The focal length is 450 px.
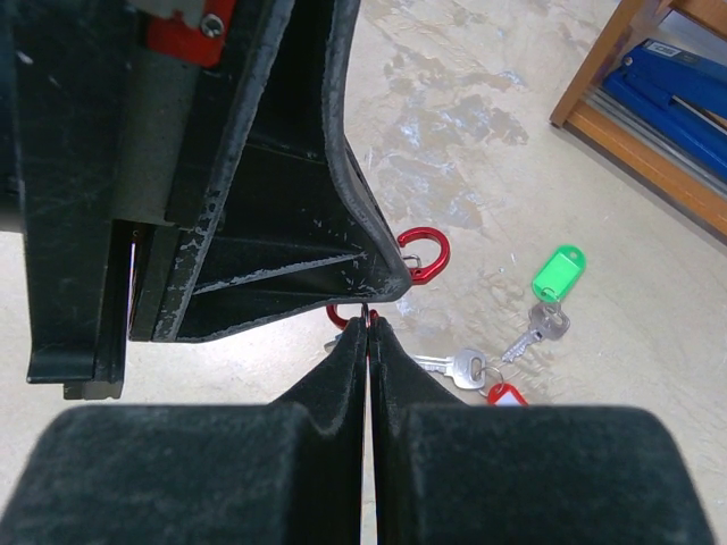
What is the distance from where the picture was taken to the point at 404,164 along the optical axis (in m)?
0.32

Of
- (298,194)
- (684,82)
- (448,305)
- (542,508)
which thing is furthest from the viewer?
(684,82)

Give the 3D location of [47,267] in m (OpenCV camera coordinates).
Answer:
(-0.048, -0.002, 0.065)

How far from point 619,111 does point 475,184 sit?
134 millimetres

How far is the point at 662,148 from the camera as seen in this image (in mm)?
326

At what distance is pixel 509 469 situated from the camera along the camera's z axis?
0.103 feet

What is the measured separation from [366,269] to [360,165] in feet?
0.67

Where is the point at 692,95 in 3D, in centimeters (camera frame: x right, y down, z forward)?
(22.6, -12.8, 31.0)

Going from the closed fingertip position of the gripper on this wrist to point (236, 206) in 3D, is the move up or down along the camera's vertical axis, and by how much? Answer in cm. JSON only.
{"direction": "up", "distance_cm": 3.2}

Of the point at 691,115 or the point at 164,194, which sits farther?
the point at 691,115

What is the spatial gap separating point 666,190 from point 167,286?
33.2cm

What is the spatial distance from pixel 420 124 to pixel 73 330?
30.2 cm

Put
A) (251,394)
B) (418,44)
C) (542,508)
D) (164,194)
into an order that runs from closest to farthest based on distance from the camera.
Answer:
(542,508)
(164,194)
(251,394)
(418,44)

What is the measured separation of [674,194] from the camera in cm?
30.3

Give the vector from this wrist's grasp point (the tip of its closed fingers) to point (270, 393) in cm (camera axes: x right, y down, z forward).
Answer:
(-5.8, 5.3, 11.5)

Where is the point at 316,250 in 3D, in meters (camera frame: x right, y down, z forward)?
(-0.014, -0.007, 0.118)

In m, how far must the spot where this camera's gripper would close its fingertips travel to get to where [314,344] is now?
0.13

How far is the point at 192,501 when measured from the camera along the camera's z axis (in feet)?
0.10

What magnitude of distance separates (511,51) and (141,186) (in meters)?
0.38

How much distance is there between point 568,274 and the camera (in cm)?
29.7

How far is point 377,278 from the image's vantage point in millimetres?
140

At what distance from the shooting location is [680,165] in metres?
0.32

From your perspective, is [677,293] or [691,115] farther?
[691,115]

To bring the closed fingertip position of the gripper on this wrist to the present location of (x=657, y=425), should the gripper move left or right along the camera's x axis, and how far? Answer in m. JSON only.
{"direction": "right", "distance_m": 0.023}

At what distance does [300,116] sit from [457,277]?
23.2 cm

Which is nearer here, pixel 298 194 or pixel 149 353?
pixel 298 194

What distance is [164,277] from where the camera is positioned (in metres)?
0.09
